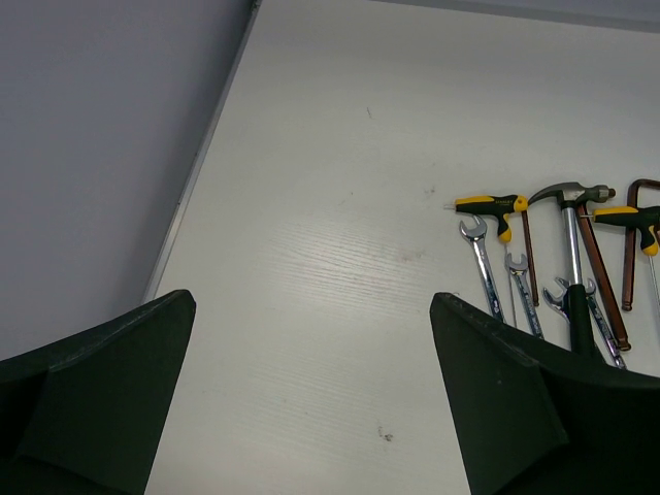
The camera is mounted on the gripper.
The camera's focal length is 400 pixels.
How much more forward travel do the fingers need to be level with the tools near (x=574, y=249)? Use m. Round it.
about 0.20 m
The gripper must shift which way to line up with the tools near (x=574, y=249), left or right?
right
